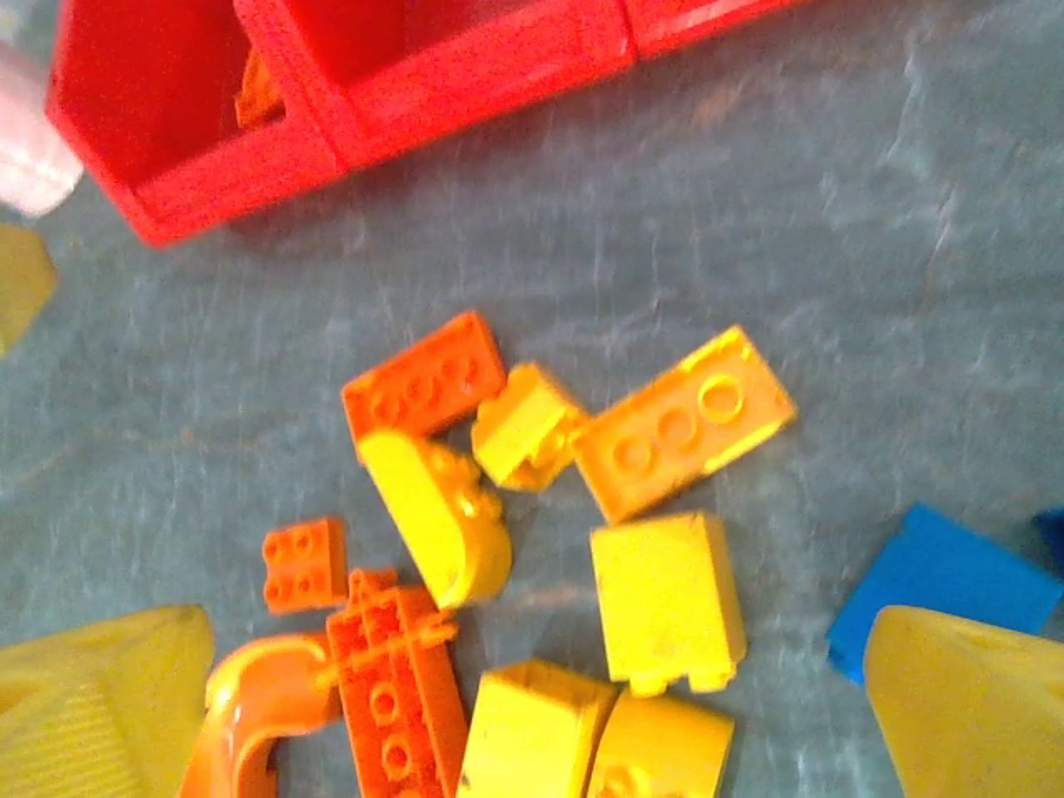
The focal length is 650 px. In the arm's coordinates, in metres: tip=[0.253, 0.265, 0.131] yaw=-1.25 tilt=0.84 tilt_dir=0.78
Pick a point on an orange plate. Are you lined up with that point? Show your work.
Orange plate: pixel (401, 700)
Where the gripper would land if it went straight down: (686, 612)
Offset right in the picture ~ -0.094 m
Offset up in the picture ~ -0.029 m
Picture right, in the arm's axes = (cos(yaw), sin(yaw)) = (cos(-1.25), sin(-1.25)) = (0.315, -0.949)
Picture up, in the arm's axes = (-sin(yaw), cos(yaw)) = (0.949, 0.315)
Move = offset right * picture right + offset up * picture up = -0.094 * (0.315, -0.949) + (-0.029) * (0.949, 0.315) = (-0.057, 0.080) m
New position = tip + move = (0.253, 0.265) + (-0.057, 0.080) = (0.196, 0.345) m
Length of the move = sqrt((-0.057)**2 + 0.080**2) = 0.098 m
Lined up (within 0.02 m)? 0.098 >= 0.02, so no
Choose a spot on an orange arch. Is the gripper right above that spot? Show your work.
Orange arch: pixel (258, 717)
Where the gripper would land if it went straight down: (686, 612)
Offset right in the picture ~ -0.162 m
Offset up in the picture ~ -0.040 m
Picture right, in the arm's axes = (cos(yaw), sin(yaw)) = (cos(-1.25), sin(-1.25)) = (0.315, -0.949)
Picture up, in the arm's axes = (-sin(yaw), cos(yaw)) = (0.949, 0.315)
Move = offset right * picture right + offset up * picture up = -0.162 * (0.315, -0.949) + (-0.040) * (0.949, 0.315) = (-0.089, 0.141) m
New position = tip + move = (0.253, 0.265) + (-0.089, 0.141) = (0.164, 0.406) m
Length of the move = sqrt((-0.089)**2 + 0.141**2) = 0.167 m
Lined up (within 0.02 m)? 0.167 >= 0.02, so no
